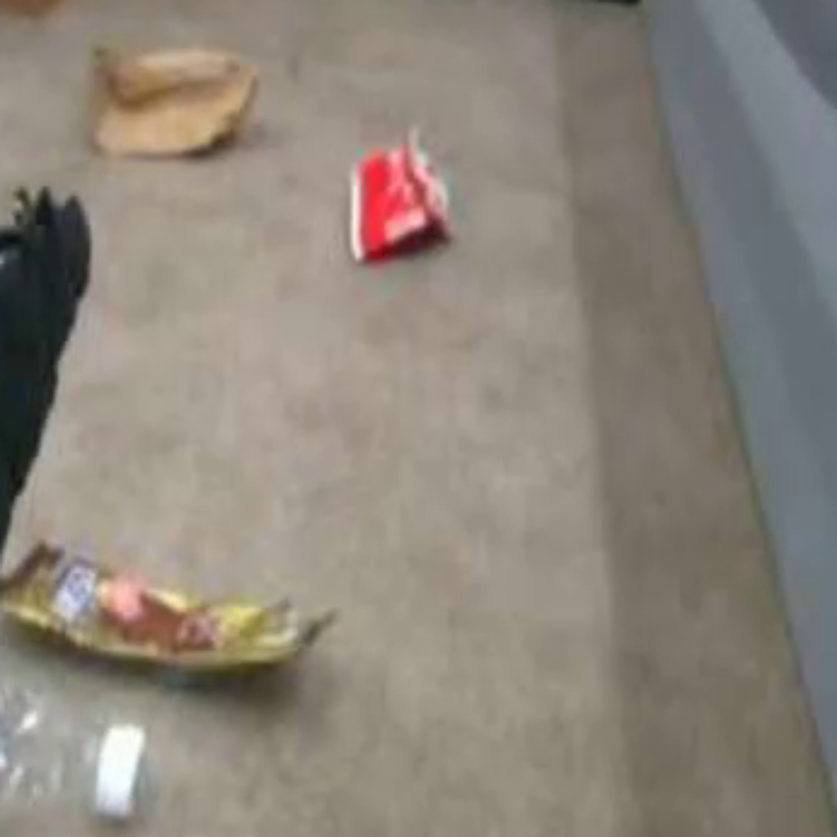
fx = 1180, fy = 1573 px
[request] What is the longest measurement of the tan paper @ (170, 102)? Use mm.
[reply] 161 mm.
[request] The bottle or the red-and-white packet: which one is nearer the camera?
[reply] The bottle.
[request] How do the brown-yellow snack wrapper @ (56, 591) and the tan paper @ (170, 102) compare, which is closer to the camera?
[reply] The brown-yellow snack wrapper.
